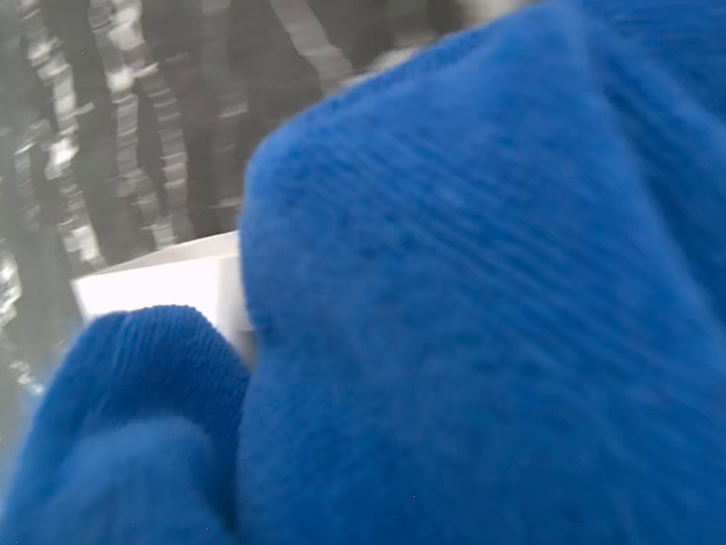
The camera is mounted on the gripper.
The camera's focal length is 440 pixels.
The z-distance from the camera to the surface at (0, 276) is 25.7cm.
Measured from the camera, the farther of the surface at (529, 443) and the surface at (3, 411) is the surface at (3, 411).
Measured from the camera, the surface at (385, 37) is 10.6cm away.
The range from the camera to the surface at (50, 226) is 21.2cm.
